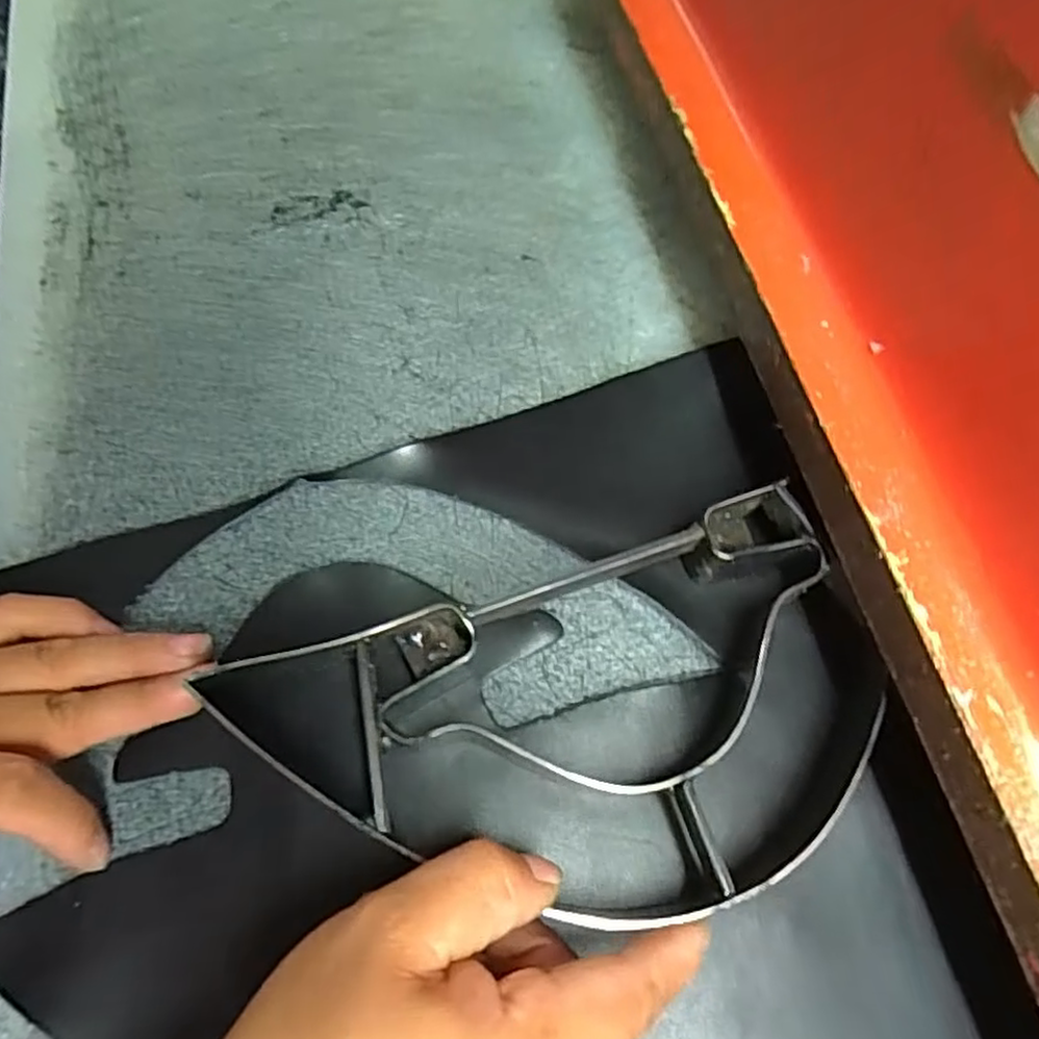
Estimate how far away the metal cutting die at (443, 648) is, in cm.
24.2
